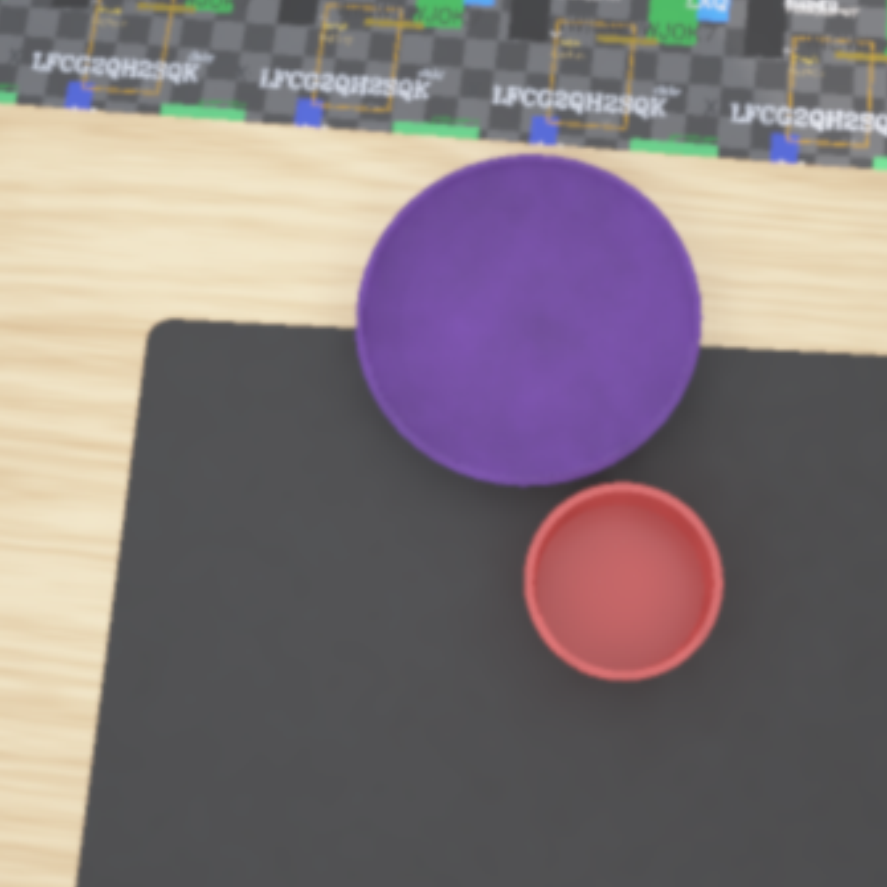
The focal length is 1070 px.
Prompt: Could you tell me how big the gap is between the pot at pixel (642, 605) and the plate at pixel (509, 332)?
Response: roughly 1.2cm

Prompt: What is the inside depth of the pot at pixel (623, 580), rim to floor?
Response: roughly 3.8cm

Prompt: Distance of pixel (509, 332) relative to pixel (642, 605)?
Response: roughly 18.2cm

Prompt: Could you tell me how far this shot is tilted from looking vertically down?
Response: roughly 15 degrees

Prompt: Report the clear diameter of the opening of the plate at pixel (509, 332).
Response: roughly 19.5cm

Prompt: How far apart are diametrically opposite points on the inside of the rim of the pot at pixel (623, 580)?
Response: roughly 9.8cm

